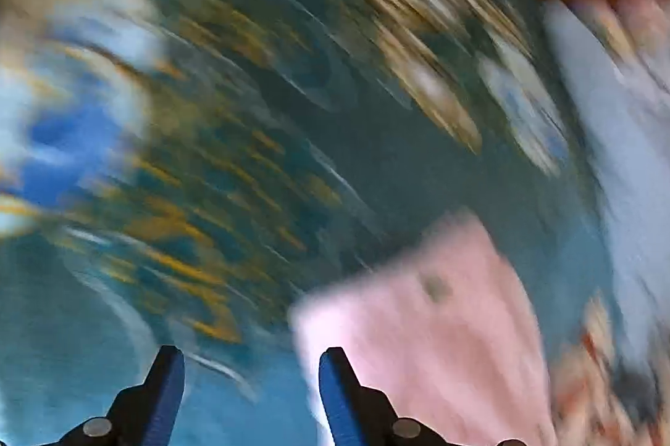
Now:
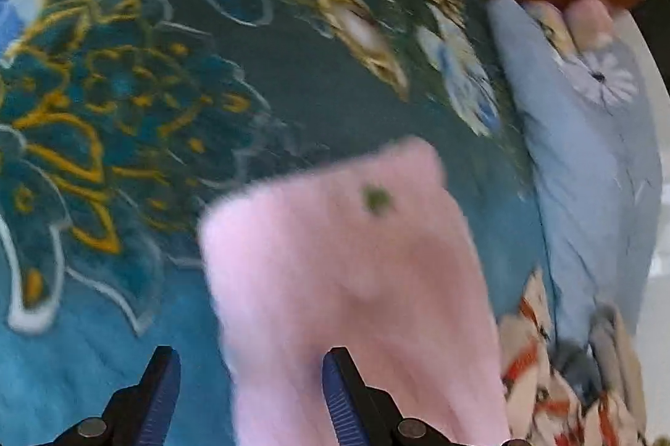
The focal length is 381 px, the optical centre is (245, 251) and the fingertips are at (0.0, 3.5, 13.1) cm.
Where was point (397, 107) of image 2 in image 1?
[469, 162]
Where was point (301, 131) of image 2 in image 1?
[381, 206]
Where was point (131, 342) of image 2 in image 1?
[242, 407]
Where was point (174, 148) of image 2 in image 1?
[272, 243]
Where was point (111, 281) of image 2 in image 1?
[228, 362]
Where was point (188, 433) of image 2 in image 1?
out of view
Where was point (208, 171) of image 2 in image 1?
[301, 260]
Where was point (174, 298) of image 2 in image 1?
[275, 370]
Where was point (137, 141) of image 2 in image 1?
[240, 240]
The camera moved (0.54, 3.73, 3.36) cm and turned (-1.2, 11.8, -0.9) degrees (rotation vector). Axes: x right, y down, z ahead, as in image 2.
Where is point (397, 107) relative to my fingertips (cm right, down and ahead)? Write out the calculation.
In image 1: (469, 162)
Lens distortion: too large to triangulate
Depth ≈ 28.2 cm
Right of the camera ≈ 12.7 cm
Down from the camera ≈ -12.0 cm
From the fingertips = (right, down, depth) - fingertips = (12.7, -12.0, 28.2) - (0.0, 3.5, 13.1) = (12.7, -15.5, 15.1) cm
Is that point where the fingertips would close? no
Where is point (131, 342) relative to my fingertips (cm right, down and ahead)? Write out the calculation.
In image 1: (242, 407)
Lens distortion: too large to triangulate
Depth ≈ 13.9 cm
Right of the camera ≈ -4.4 cm
Down from the camera ≈ 3.5 cm
From the fingertips = (right, down, depth) - fingertips = (-4.4, 3.5, 13.9) - (0.0, 3.5, 13.1) = (-4.4, 0.0, 0.8) cm
Is that point where the fingertips would close? maybe
